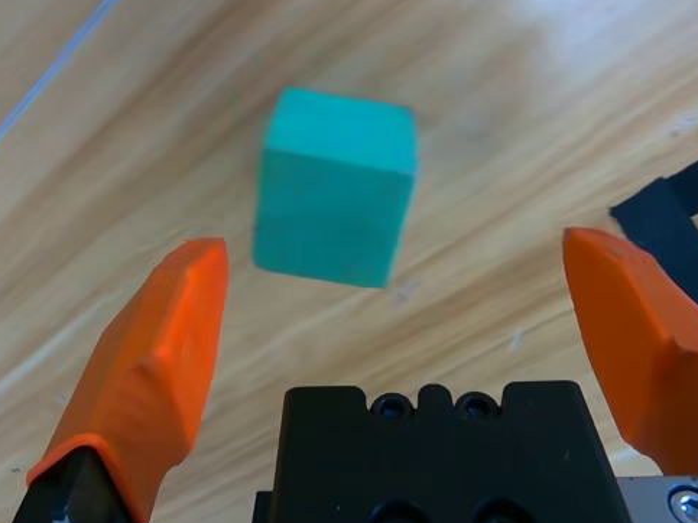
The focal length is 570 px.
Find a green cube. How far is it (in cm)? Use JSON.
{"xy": [338, 168], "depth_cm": 14.4}
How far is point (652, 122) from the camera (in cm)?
17.5
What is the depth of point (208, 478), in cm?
30.3
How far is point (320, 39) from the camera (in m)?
0.166
